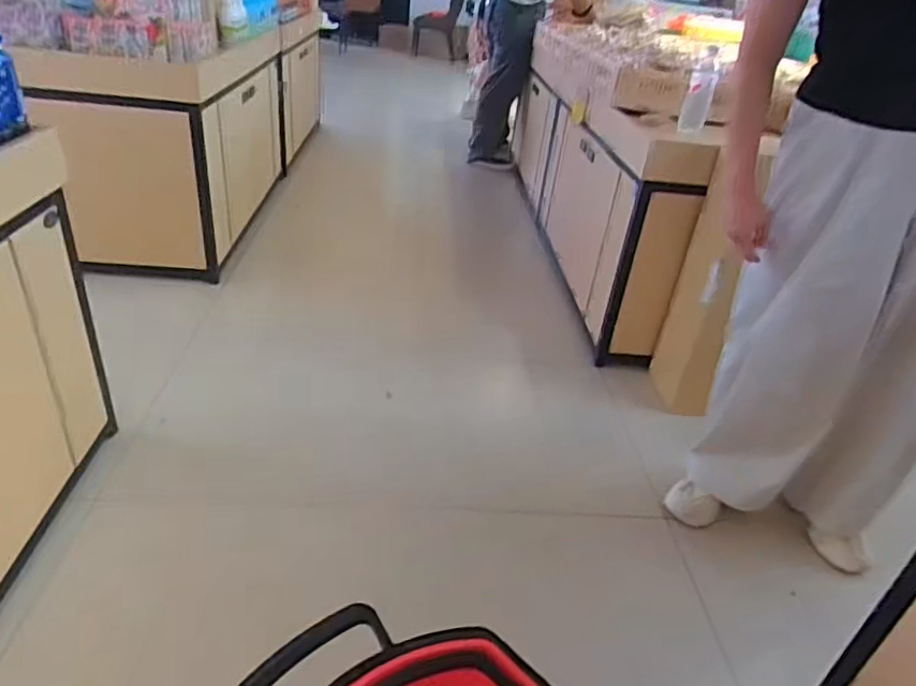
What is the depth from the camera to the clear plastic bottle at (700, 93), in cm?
161.3
